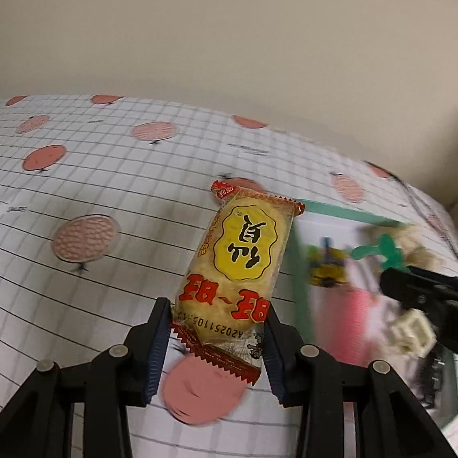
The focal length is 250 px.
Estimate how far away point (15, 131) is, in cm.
32.2
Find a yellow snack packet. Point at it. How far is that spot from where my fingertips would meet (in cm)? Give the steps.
Where the fingertips would meet: at (210, 304), depth ≈ 13.1 cm
Yellow snack packet: at (224, 298), depth ≈ 10.6 cm
Forward = object depth - fingertip depth = 10.6 - 13.1 = -2.5 cm
Right of the fingertips ≈ 0.6 cm
Down from the fingertips ≈ -0.9 cm
Straight-line distance = sqrt(forward^2 + right^2 + down^2) = sqrt((-2.5)^2 + 0.6^2 + (-0.9)^2) = 2.7 cm
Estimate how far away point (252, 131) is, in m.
0.392
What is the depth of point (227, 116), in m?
0.411
